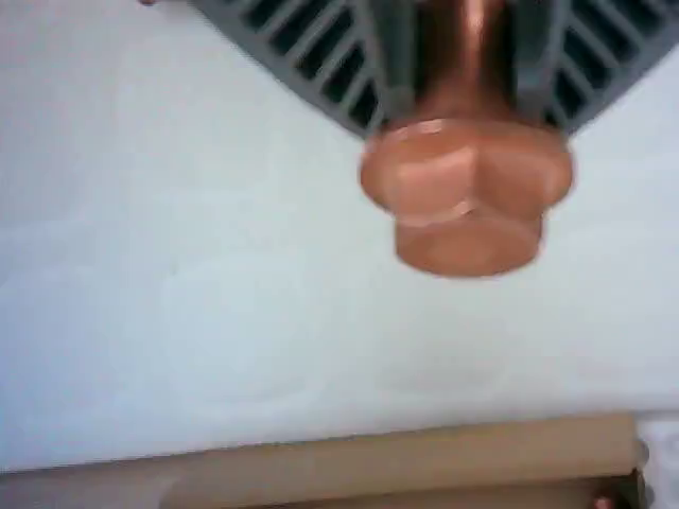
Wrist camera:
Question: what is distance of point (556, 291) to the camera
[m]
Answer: 0.342 metres

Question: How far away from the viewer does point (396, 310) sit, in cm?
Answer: 32.1 centimetres

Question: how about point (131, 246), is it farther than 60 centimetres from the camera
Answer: No

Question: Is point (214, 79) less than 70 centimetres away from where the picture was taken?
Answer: Yes

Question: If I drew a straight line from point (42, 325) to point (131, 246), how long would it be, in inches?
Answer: 2.7 inches

